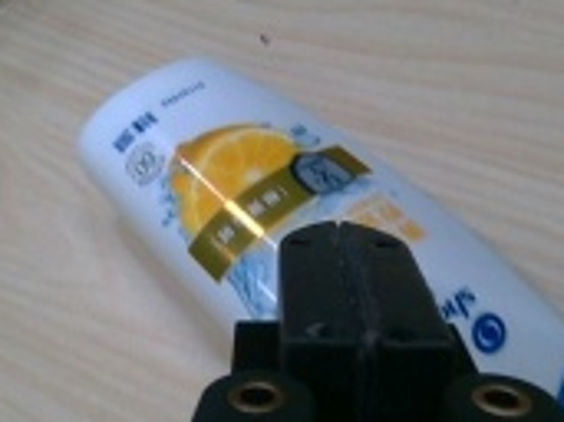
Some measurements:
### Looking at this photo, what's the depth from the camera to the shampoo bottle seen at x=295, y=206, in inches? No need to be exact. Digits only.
7

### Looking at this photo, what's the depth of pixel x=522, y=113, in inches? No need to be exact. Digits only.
9

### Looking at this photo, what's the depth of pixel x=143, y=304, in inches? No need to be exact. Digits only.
8

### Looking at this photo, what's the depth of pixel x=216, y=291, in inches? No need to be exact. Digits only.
7

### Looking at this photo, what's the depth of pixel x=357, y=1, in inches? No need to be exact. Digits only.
10

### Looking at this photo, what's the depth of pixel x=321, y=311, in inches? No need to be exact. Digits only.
3

